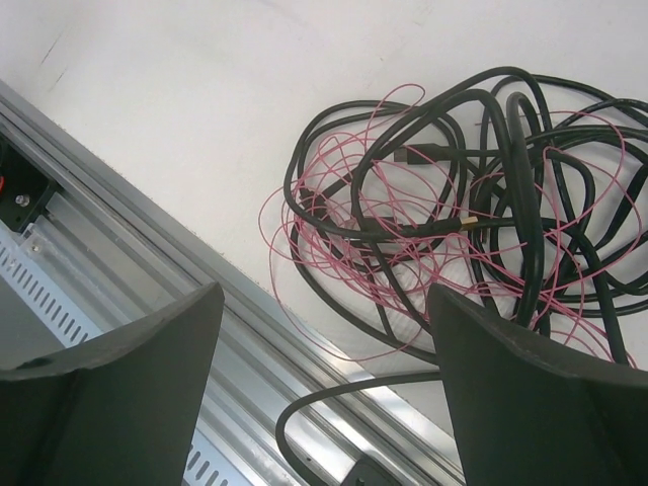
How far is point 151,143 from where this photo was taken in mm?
399

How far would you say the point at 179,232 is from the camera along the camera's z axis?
1.222 feet

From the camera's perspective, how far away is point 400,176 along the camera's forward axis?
0.326m

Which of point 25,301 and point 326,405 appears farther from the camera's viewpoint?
point 25,301

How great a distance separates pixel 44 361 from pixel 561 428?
0.315ft

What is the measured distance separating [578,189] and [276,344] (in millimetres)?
264

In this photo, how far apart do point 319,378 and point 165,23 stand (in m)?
0.403

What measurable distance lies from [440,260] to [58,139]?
43.4cm

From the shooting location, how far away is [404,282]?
305 mm

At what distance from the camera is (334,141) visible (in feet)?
1.139

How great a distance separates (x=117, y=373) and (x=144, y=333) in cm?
1.8

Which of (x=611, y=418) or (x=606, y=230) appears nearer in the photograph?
(x=611, y=418)

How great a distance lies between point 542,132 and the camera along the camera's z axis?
28.3 centimetres

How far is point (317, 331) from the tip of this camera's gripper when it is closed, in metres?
0.181

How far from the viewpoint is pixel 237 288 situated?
347 millimetres

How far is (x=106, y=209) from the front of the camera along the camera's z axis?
399 millimetres

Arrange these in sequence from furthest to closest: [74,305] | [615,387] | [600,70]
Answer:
1. [74,305]
2. [600,70]
3. [615,387]

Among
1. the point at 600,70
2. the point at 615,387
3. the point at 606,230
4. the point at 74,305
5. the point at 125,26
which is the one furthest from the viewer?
the point at 125,26

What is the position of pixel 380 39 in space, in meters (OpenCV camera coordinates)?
(0.046, -0.187, 0.354)

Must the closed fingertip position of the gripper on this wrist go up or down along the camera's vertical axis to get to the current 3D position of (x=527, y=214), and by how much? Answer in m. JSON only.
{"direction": "up", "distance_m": 0.032}

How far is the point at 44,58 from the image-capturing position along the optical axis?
1.522 feet

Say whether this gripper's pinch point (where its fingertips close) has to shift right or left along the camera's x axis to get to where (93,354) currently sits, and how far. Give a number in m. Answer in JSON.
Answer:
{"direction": "left", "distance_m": 0.047}

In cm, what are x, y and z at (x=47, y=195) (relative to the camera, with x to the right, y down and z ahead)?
(-30.5, -5.4, 41.6)

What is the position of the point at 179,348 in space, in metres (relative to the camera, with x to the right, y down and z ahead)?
(-0.041, 0.028, 0.107)

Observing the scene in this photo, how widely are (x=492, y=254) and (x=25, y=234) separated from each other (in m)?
0.470

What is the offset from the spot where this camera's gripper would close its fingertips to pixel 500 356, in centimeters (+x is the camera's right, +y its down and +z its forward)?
(4.0, 0.7, -6.2)

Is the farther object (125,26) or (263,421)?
(125,26)
